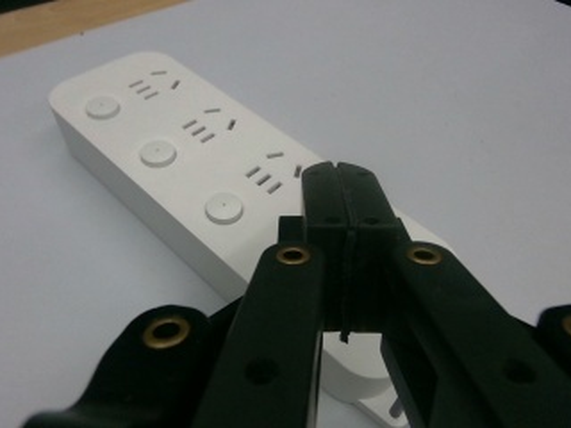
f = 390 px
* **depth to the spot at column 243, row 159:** 0.173 m
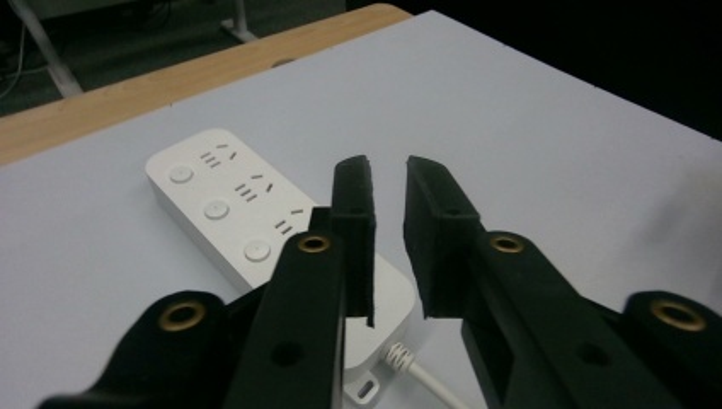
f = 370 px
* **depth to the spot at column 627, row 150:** 0.363 m
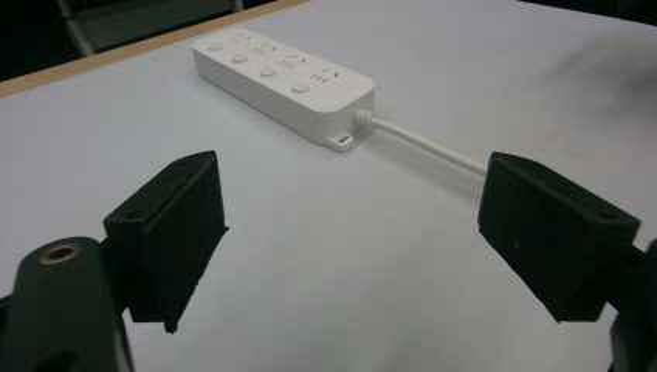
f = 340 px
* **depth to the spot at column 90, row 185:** 0.246 m
